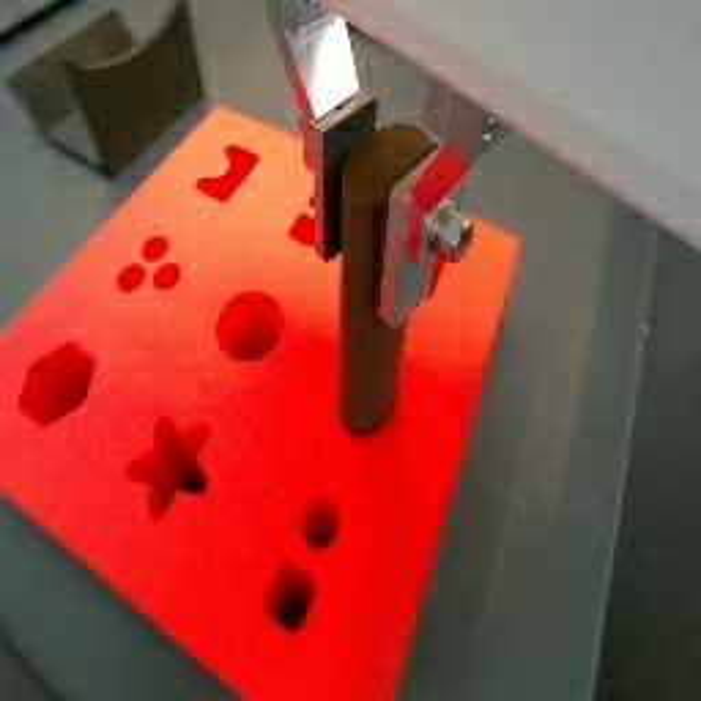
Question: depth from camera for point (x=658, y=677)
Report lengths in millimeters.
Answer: About 176 millimeters.

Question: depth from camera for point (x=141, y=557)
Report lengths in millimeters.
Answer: About 172 millimeters.

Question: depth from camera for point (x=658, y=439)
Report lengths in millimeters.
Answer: About 237 millimeters.

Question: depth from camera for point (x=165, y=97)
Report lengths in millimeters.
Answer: About 376 millimeters.

